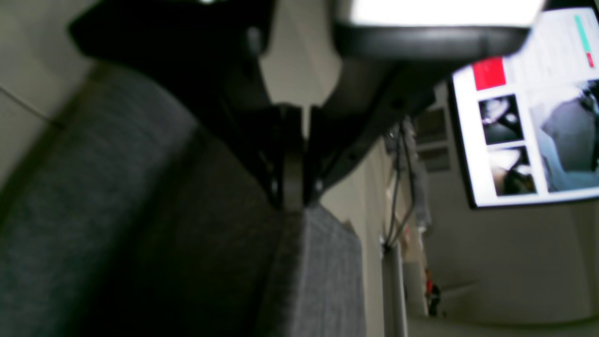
**Where along the depth axis is the spot at pixel <468, 98>, counting from the camera? Tell me briefly.**
The spot at pixel <468, 98> sits about 22.7 inches away.

**What is the distance between the spot at pixel <511, 185> and the monitor at <529, 112>, measured point to point? Tell me briefly.**
I get 6.2 inches.

**The spot at pixel <511, 185> is how far from the camera? Tell me briefly.**
I'd say 21.4 inches.

**how far away is the spot at pixel <548, 183> from the camera in this shot
Tell me briefly.**
Depth: 20.2 inches.

**the camera and the monitor at <529, 112> less than 40 inches apart? (yes/no)**
yes

**Range to the spot at pixel <505, 74>? Tell me briefly.**
The depth is 21.4 inches.

**How far is the spot at pixel <524, 135> from where the picture was taken? Tell me briefly.**
It's roughly 20.9 inches from the lens.

**From where this photo was taken, how far away is the spot at pixel <507, 194>? Tell me briefly.**
Maybe 21.6 inches.

